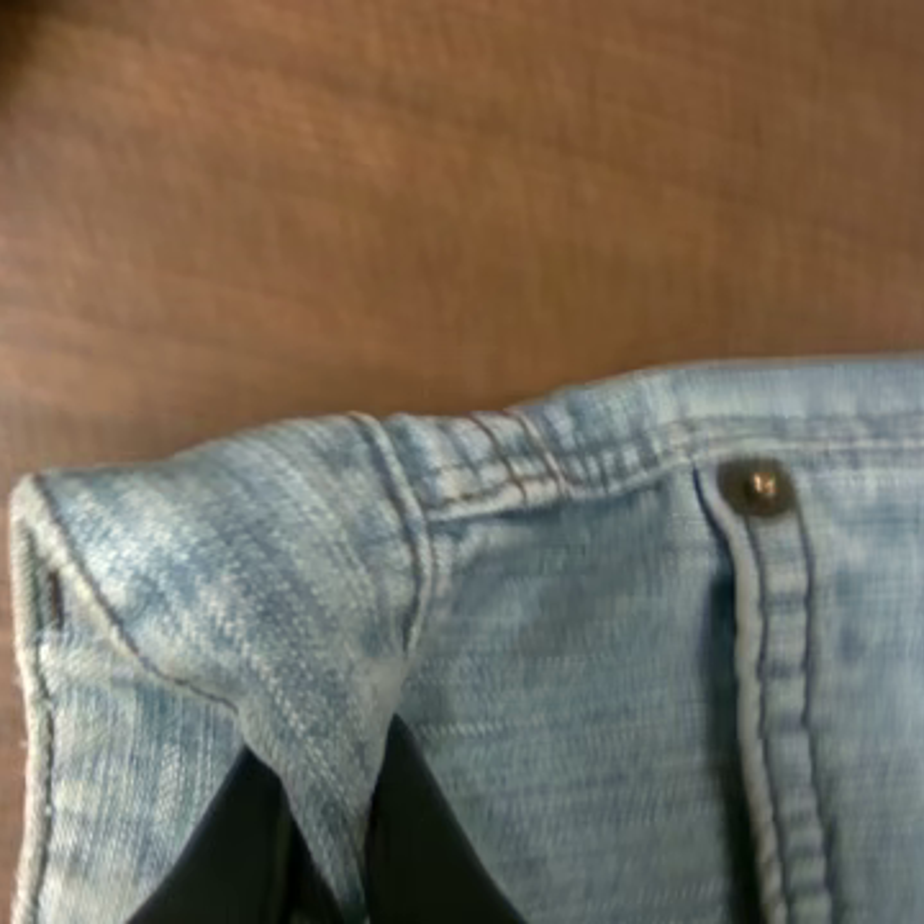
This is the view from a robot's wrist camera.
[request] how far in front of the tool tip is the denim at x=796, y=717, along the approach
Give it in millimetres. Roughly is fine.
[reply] Roughly 19 mm.
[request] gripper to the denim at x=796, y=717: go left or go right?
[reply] Right.
